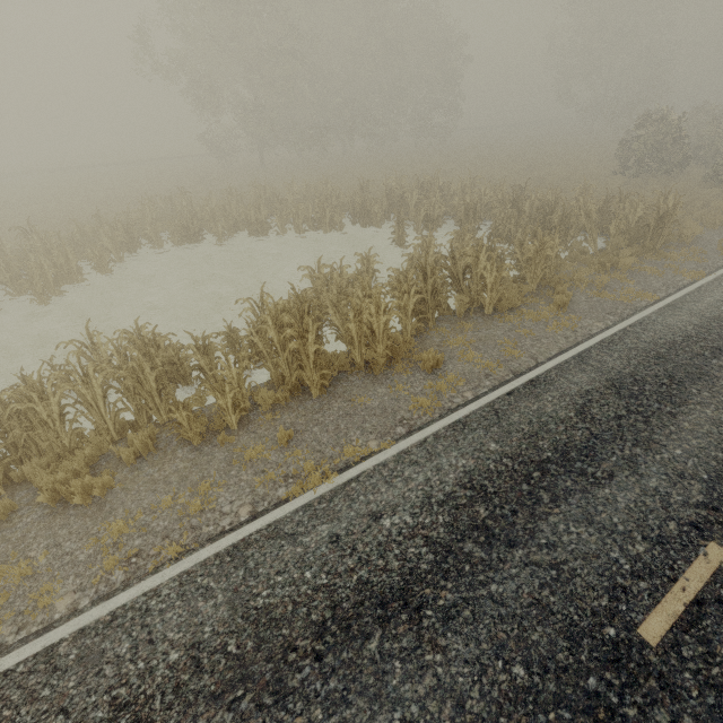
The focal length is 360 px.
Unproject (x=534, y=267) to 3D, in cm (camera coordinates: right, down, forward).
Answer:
(513, -279, 1070)

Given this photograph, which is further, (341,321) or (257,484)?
(341,321)

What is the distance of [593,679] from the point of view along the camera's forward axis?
3566mm

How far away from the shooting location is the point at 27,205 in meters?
24.0

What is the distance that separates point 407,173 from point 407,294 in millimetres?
23101

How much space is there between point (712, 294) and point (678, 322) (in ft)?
7.83

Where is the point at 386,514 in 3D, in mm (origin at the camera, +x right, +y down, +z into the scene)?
(363, 2188, 5168)

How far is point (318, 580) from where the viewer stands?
4.49 m

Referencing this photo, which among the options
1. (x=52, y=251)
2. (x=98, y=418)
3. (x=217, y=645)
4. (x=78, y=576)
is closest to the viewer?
(x=217, y=645)

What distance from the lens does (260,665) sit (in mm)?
3818

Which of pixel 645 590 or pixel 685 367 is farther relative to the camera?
pixel 685 367

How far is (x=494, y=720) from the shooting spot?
11.1 feet

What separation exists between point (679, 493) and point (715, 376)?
353cm

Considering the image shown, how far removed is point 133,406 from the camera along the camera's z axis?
23.2ft

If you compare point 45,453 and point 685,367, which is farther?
point 685,367

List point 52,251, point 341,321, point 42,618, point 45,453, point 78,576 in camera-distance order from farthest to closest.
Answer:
1. point 52,251
2. point 341,321
3. point 45,453
4. point 78,576
5. point 42,618

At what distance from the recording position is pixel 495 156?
32.6 metres

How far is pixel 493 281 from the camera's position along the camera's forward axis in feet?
30.6
